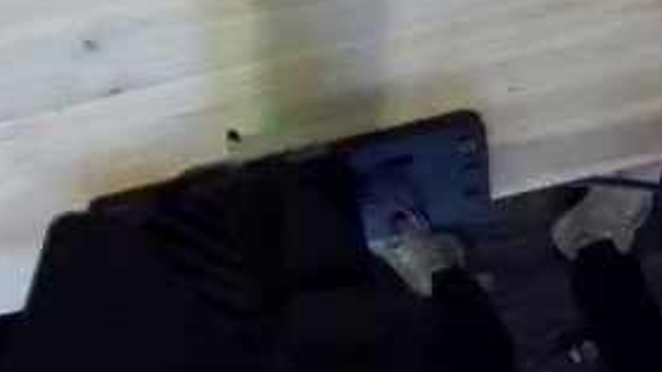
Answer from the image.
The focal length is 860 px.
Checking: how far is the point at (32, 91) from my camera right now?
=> 37.2 cm
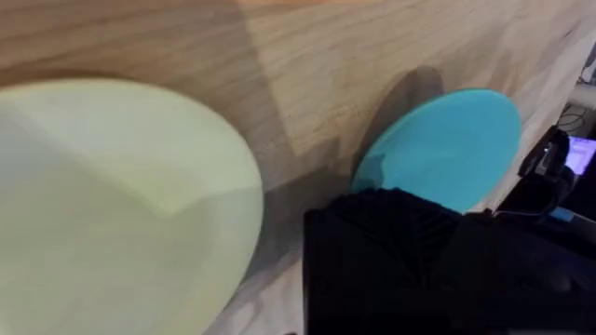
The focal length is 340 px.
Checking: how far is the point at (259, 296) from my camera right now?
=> 17.7 cm
